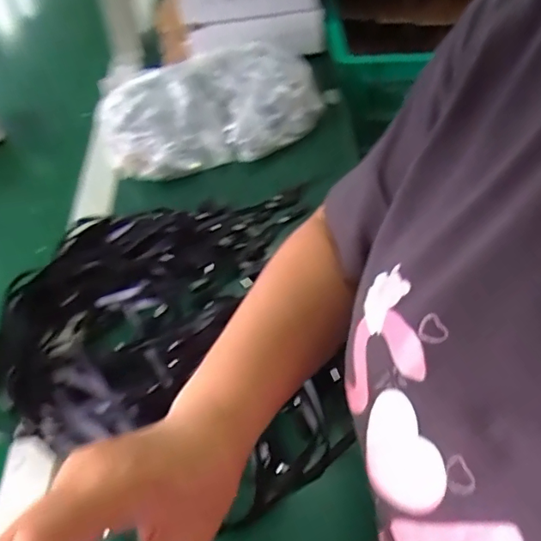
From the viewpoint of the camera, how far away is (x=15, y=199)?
727mm

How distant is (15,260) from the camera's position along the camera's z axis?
836mm

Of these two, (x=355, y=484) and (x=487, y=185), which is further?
(x=355, y=484)

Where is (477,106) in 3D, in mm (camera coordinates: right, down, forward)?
(98, -78, 244)

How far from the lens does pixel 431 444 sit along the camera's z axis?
232mm

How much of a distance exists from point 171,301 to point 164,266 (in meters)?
0.043

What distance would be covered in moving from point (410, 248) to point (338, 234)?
10.1cm

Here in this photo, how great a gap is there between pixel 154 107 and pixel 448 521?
1.799ft

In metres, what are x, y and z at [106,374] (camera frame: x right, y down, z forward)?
(-0.141, 0.090, 0.435)

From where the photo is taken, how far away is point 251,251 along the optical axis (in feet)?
1.743

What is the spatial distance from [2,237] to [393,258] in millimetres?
686

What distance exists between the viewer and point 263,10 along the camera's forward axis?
2.404 feet

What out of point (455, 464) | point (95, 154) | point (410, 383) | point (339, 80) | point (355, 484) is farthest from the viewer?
point (339, 80)

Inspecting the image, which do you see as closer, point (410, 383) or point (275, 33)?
point (410, 383)

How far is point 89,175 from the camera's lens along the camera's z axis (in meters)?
0.595

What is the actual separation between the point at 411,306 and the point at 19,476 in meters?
0.338

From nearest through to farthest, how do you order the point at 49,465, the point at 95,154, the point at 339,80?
the point at 49,465
the point at 95,154
the point at 339,80

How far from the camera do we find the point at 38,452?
1.317 ft

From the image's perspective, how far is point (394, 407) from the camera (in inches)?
9.94

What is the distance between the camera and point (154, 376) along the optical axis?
440 mm

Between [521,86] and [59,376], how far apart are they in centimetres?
41.7

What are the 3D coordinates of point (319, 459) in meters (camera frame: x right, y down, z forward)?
(0.038, 0.149, 0.401)

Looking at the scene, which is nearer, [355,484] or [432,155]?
[432,155]
